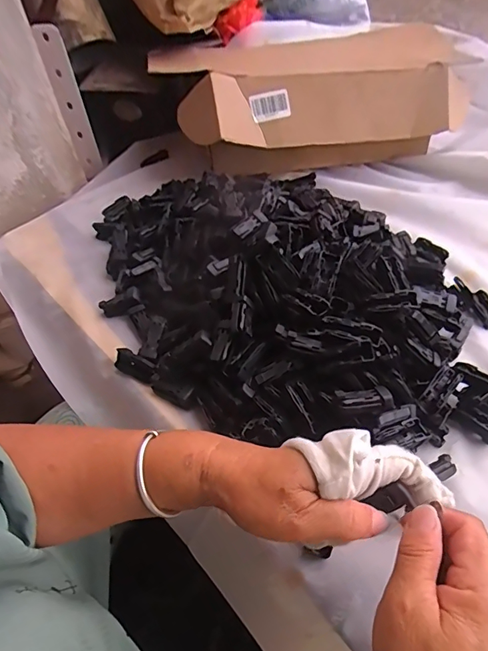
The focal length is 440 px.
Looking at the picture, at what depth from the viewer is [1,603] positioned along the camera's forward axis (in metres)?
0.224

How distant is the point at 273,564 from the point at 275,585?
0.016 meters

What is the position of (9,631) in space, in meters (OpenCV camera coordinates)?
(-0.122, 0.160, 0.203)

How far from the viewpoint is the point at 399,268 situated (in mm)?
455

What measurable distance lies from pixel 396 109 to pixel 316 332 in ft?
1.313

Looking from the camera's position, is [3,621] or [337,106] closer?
[3,621]

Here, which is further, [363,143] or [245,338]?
[363,143]

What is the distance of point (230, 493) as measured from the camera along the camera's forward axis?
0.787ft

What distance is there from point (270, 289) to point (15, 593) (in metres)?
0.318

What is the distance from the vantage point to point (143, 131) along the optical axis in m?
0.819

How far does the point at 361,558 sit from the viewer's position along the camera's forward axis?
0.290m

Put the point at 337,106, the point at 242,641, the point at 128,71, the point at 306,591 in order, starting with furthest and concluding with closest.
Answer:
the point at 128,71, the point at 337,106, the point at 242,641, the point at 306,591

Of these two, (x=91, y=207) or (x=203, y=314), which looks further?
(x=91, y=207)

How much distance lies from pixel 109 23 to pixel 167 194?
322mm

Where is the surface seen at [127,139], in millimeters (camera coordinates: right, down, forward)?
(-183, -274, 817)

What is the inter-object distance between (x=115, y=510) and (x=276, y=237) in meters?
0.312

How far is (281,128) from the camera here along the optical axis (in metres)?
0.650

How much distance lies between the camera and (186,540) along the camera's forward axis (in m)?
0.363

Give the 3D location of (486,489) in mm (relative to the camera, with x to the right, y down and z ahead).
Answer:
(198, 136, 326)

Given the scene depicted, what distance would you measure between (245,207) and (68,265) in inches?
9.00

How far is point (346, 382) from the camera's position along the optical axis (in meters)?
0.363

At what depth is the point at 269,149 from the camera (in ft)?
2.138

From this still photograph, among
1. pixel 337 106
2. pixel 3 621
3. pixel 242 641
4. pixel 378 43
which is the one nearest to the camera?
pixel 3 621
